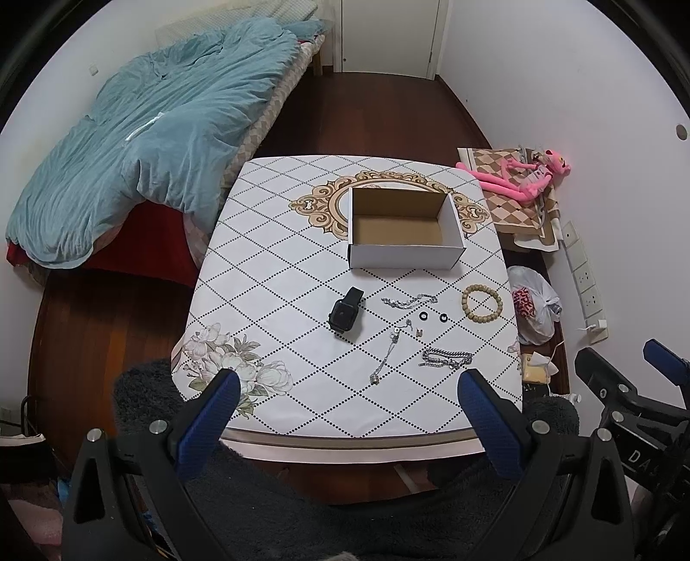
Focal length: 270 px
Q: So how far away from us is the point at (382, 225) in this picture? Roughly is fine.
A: 48 cm.
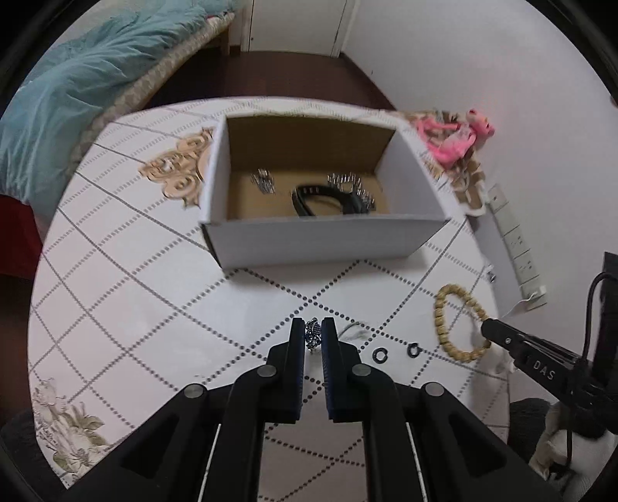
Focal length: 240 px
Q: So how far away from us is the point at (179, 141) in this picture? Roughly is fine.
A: 25 cm.
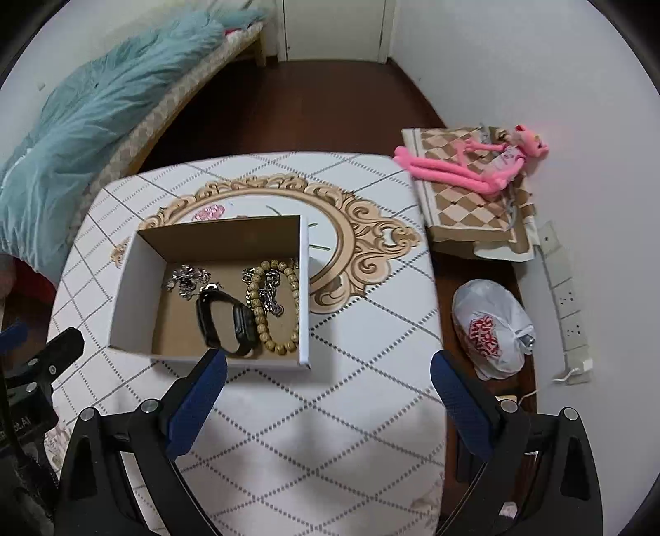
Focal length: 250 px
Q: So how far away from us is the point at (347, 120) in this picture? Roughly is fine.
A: 112 cm.
